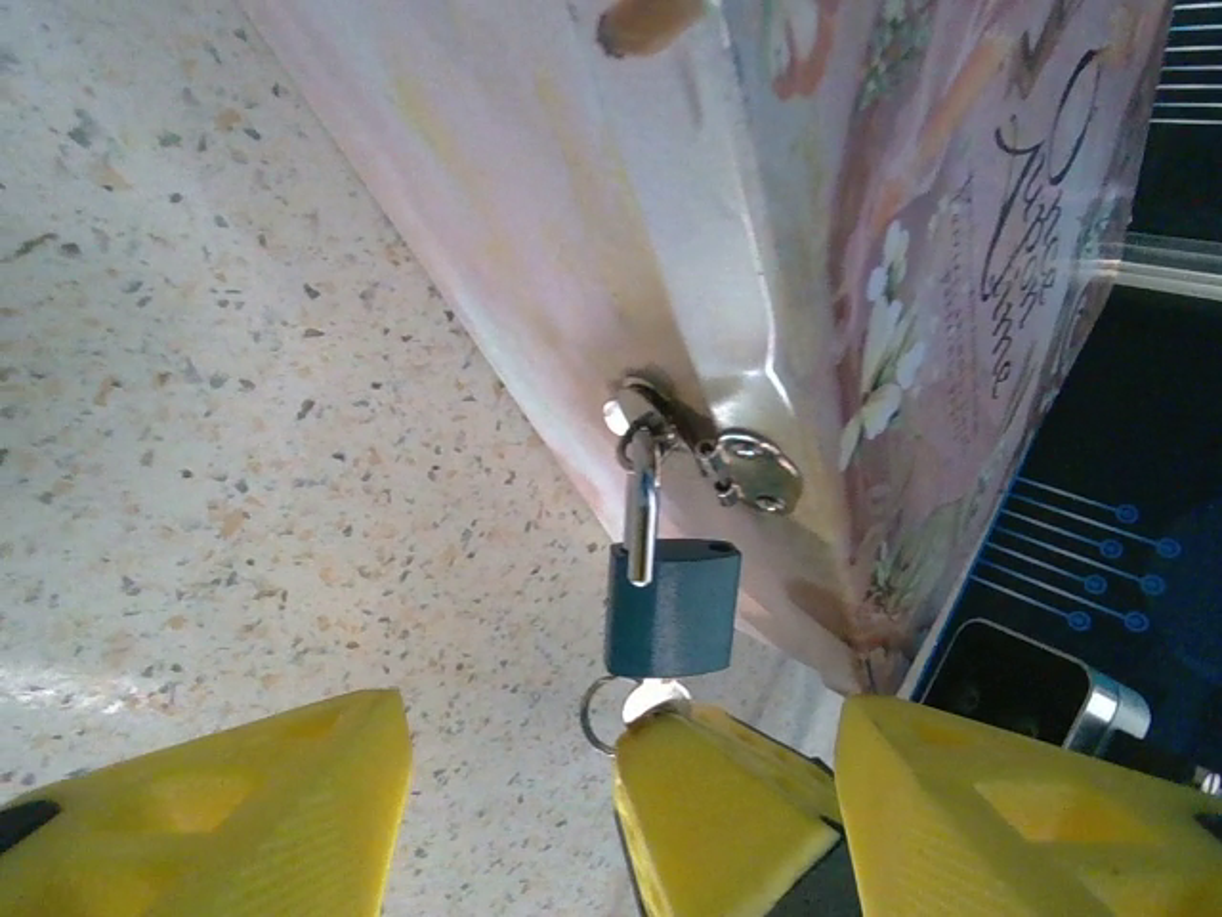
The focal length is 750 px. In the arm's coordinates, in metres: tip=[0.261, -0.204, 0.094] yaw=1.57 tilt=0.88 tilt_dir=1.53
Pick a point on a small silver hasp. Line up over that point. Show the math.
Small silver hasp: at (749, 469)
Going straight down, the gripper lands at: (284, 501)
Offset right in the image ≈ 0.042 m
Offset up in the image ≈ 0.016 m
Image right, in the arm's axes = (cos(yaw), sin(yaw)) = (cos(1.57), sin(1.57)) = (0.001, 1.000)
Image up, in the arm's axes = (-sin(yaw), cos(yaw)) = (-1.000, 0.001)
Move = offset right * image right + offset up * image up = 0.042 * (0.001, 1.000) + 0.016 * (-1.000, 0.001) = (-0.016, 0.042) m
Goal = tip + move = (0.261, -0.204) + (-0.016, 0.042) = (0.245, -0.162) m
Distance to move = sqrt((-0.016)^2 + 0.042^2) = 0.045 m
Lined up before the move (within 0.02 m)? 0.045 >= 0.02, so no
